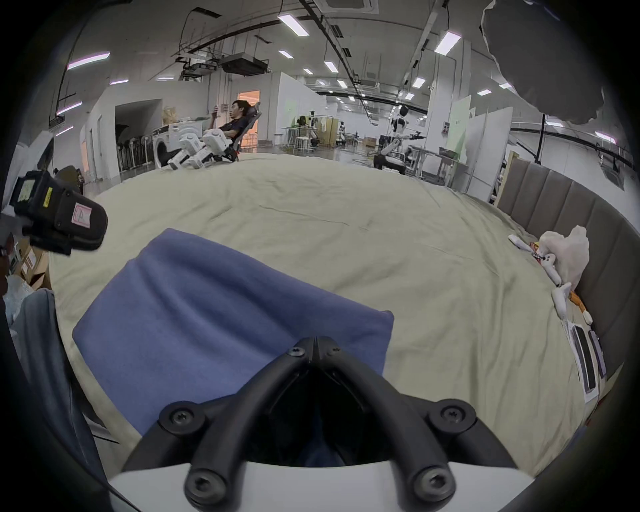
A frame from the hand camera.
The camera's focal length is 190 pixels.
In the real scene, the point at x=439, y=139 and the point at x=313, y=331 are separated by 613.5 cm, point to point.
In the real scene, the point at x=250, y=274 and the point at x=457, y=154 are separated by 403.3 cm, point to point.
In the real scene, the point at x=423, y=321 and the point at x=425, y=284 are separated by 6.0 cm, point to point.
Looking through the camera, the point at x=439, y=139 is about 399.9 cm away.
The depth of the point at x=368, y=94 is 503.1 cm.
